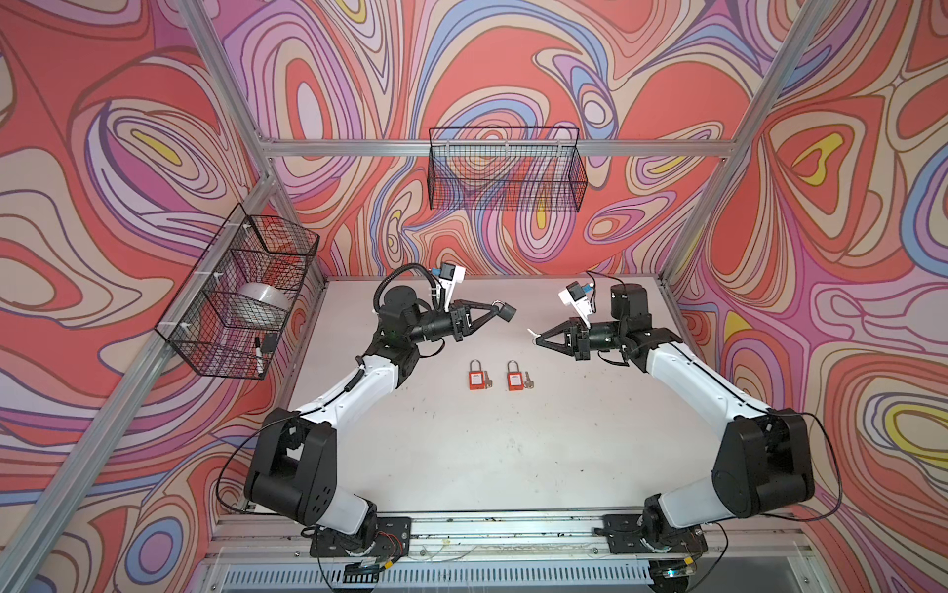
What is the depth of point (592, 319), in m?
1.129
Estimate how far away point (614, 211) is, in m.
1.108
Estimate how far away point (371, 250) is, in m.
1.191
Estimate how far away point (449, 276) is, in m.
0.687
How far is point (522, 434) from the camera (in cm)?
89.4
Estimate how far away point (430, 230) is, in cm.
114.3
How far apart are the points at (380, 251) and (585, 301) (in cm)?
73.6
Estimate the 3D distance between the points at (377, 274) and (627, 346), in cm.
89.9
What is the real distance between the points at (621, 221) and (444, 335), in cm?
75.1
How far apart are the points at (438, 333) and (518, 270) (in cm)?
64.0
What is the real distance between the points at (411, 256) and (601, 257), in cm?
64.5
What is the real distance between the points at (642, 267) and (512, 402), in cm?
71.4
